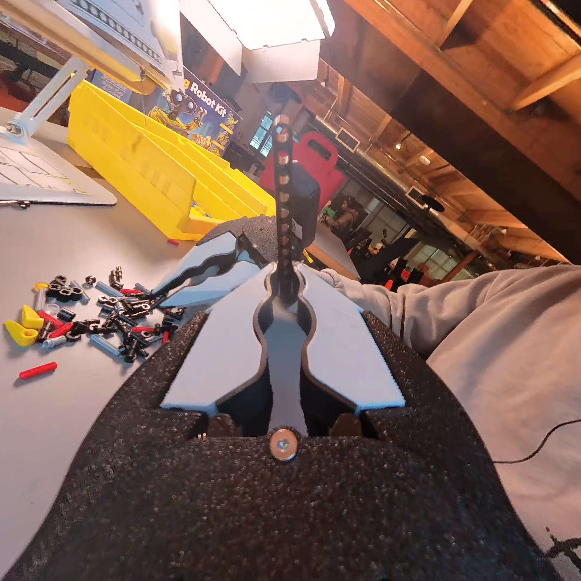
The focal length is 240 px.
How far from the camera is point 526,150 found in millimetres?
3183

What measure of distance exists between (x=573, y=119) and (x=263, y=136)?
4.30 meters

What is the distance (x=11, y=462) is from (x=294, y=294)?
0.502ft

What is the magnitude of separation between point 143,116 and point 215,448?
628mm

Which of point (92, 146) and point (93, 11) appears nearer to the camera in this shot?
point (93, 11)

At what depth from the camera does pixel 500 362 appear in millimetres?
292

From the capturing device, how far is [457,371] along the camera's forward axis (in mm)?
313

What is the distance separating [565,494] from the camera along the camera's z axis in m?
0.19

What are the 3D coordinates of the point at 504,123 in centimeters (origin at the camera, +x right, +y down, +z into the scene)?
(275.8, -215.0, 314.1)

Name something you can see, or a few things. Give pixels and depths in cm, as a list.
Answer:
- black perforated plastic beam (282, 201): 10.5 cm

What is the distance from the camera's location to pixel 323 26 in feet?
1.60

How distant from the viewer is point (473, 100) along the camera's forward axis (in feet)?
10.22

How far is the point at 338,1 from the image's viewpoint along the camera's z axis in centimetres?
318.9

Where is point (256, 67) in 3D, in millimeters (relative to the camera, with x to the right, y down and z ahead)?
(-88, -584, 637)

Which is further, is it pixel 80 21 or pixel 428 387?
pixel 80 21

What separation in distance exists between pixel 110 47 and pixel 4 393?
325 mm

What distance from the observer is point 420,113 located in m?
3.41

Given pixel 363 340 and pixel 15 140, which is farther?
pixel 15 140
